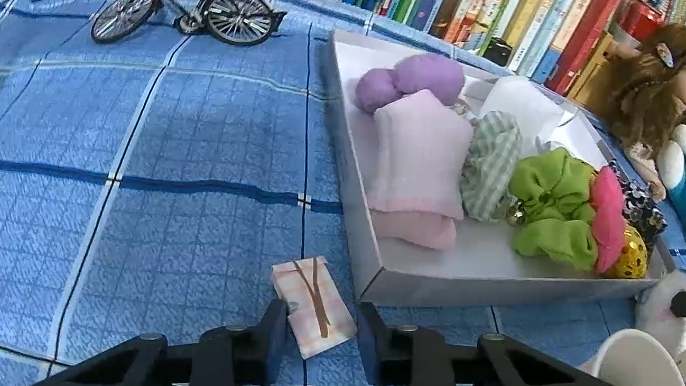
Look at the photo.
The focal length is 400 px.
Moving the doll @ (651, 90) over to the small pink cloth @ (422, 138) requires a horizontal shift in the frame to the left.
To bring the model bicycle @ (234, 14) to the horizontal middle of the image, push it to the right.
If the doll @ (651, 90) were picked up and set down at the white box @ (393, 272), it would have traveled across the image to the left.
